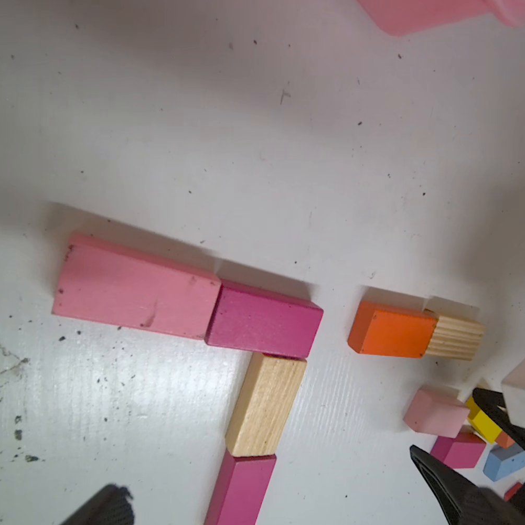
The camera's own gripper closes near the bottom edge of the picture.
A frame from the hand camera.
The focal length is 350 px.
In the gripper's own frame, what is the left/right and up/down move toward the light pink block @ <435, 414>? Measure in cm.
11.0 centimeters to the right, 11.5 centimeters down
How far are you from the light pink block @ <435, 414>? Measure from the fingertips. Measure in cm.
22.2 centimeters
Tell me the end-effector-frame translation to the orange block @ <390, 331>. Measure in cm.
5.8 centimeters to the right, 2.8 centimeters down, 13.3 centimeters forward
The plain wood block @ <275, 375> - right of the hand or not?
no
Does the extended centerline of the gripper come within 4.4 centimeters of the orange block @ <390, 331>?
no
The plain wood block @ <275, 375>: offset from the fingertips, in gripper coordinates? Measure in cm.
1.4 centimeters to the left, 3.2 centimeters down, 9.5 centimeters forward
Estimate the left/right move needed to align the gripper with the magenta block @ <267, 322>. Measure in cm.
1.6 centimeters to the left
